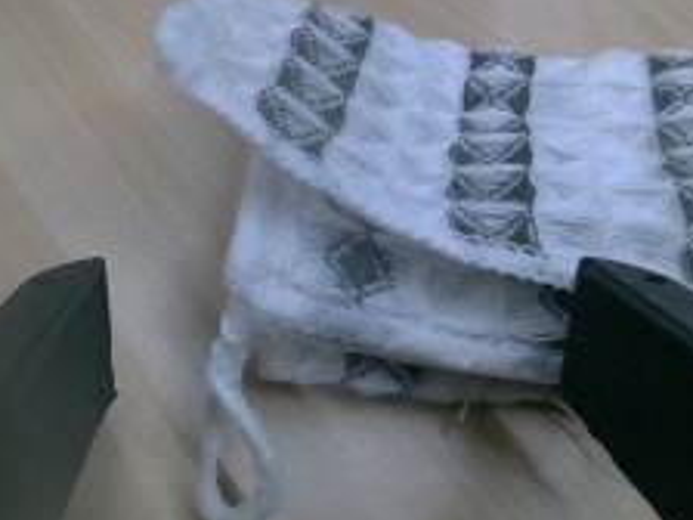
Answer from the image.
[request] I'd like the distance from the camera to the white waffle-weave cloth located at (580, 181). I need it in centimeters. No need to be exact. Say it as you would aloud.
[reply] twelve centimetres
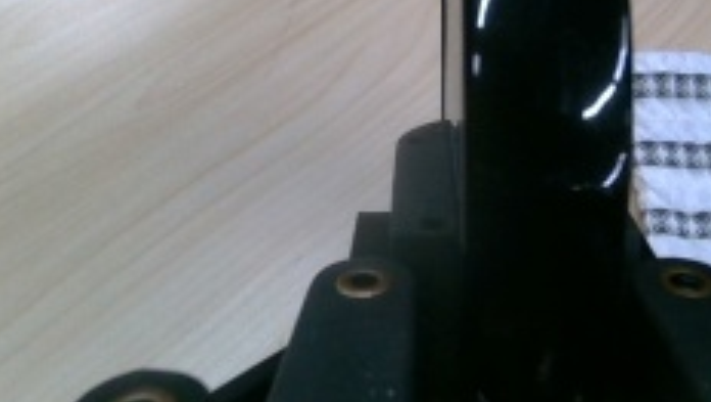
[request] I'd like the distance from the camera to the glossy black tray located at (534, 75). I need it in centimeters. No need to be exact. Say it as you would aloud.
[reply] six centimetres
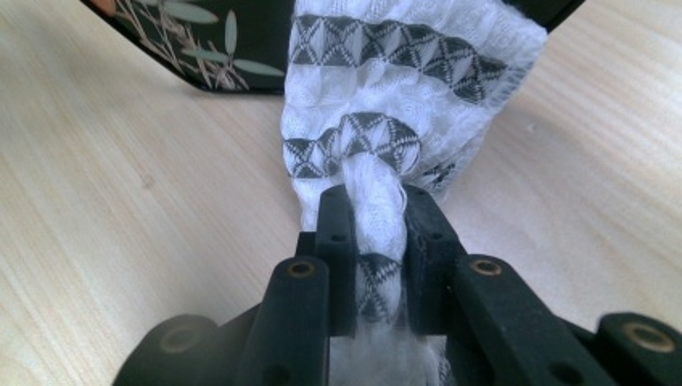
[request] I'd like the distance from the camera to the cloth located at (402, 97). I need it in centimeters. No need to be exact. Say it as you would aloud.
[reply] ten centimetres
